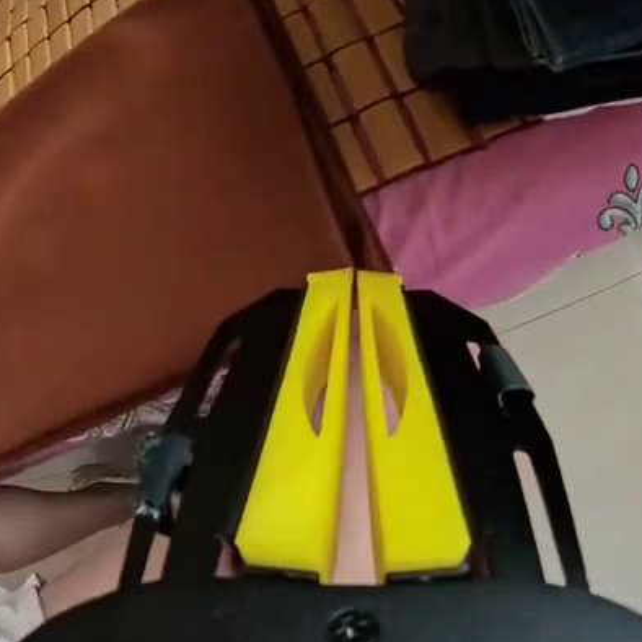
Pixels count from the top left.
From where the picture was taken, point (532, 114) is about 19.1 centimeters away.
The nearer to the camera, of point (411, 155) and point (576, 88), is point (576, 88).
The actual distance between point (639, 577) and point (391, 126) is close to 107.1 centimeters.
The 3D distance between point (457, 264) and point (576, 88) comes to 11.3 centimeters.
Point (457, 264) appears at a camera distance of 24.5 centimeters.
